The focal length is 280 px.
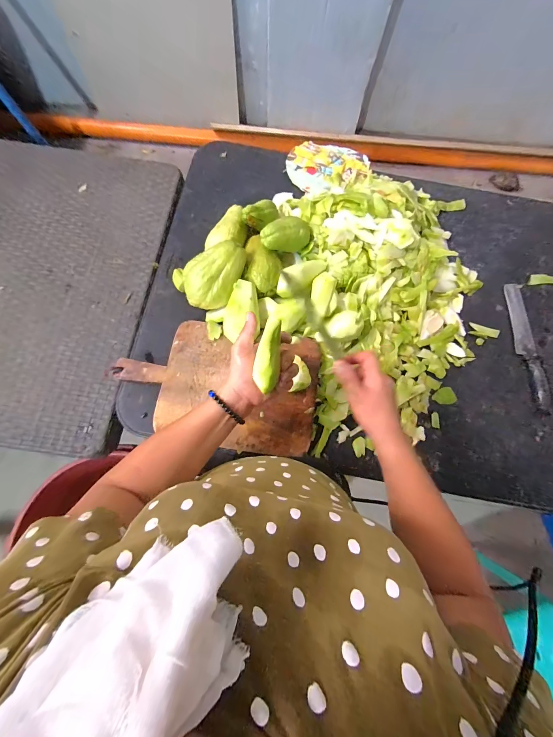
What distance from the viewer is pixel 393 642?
17.2cm

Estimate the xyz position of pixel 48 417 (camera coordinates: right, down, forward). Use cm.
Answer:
(-45.6, 9.8, 56.3)

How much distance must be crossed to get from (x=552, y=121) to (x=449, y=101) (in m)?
0.458

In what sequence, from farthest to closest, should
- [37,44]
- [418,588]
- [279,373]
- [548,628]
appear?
[37,44], [548,628], [279,373], [418,588]

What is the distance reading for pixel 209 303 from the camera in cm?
55.7

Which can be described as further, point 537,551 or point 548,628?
point 537,551

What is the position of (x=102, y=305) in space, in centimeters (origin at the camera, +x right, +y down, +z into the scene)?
(-39.0, -14.0, 62.8)

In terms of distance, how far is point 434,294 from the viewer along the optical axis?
0.640 m

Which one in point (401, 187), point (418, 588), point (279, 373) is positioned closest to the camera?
point (418, 588)

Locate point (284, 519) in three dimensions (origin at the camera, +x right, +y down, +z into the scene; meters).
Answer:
(0.007, 0.125, 0.233)

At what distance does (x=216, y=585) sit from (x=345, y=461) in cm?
43.7

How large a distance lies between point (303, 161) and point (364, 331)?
470 millimetres

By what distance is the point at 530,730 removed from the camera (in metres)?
0.165

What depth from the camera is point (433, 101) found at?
1.269m

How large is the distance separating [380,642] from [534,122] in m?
2.000

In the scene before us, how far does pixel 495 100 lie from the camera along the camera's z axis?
1227 millimetres

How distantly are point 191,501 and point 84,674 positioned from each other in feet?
0.366

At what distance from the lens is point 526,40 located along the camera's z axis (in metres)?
1.098

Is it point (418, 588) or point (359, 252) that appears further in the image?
point (359, 252)

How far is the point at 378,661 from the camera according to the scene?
163 mm

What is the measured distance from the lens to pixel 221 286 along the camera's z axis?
0.542 metres

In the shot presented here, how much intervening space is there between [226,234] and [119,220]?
31.7 centimetres

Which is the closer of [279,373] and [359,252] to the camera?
[279,373]
